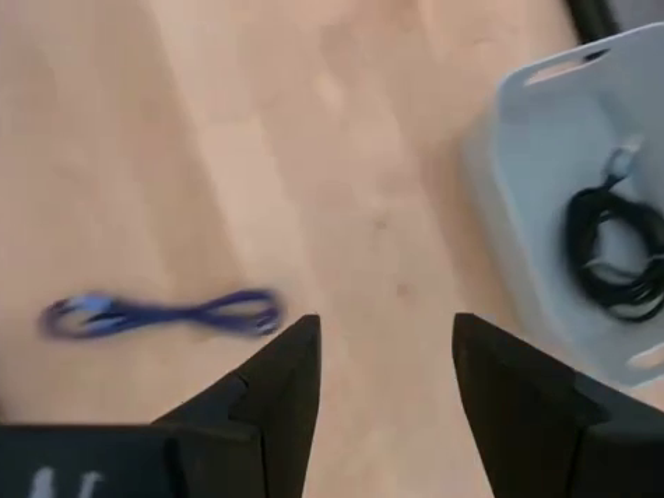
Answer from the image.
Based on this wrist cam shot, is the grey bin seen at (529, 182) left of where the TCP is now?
No.

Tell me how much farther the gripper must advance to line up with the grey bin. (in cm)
23.4cm.

